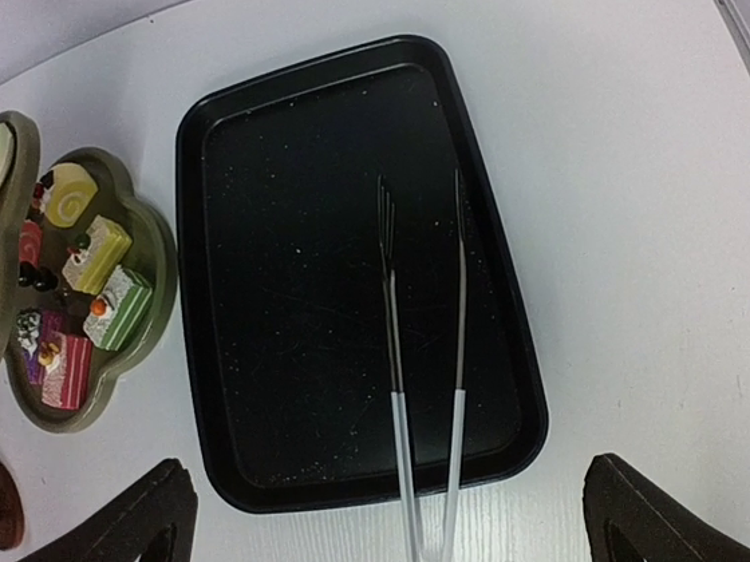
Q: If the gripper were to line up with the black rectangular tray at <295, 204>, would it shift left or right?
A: left
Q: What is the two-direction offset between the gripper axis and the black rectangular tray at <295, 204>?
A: 0.072 metres to the left; 0.032 metres down
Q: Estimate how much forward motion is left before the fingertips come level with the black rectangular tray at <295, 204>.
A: 0.277 metres
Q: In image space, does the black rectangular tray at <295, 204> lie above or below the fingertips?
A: above
